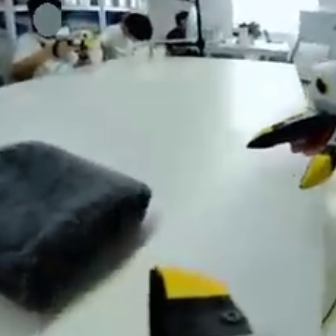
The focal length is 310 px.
(1) What's the distance between point x=72, y=168 and the white table at x=202, y=130?
Options: 90 centimetres | 39 centimetres | 59 centimetres
Solution: 39 centimetres
(2) What's the distance between point x=105, y=103 and point x=190, y=263?
Options: 69 centimetres | 130 centimetres
Solution: 69 centimetres
(3) What's the distance between point x=275, y=104 and point x=131, y=295?
Options: 148 centimetres | 551 centimetres | 286 centimetres | 77 centimetres
Solution: 77 centimetres
(4) What's the distance between point x=187, y=124 and point x=202, y=216?
Options: 60 centimetres | 36 centimetres
Solution: 36 centimetres
(5) Estimate the distance from the camera to the white table at x=202, y=130.
Options: 42 centimetres | 66 centimetres
Solution: 66 centimetres
(6) Camera distance of point x=131, y=295?
Options: 8 centimetres | 26 centimetres | 46 centimetres | 14 centimetres
Solution: 26 centimetres
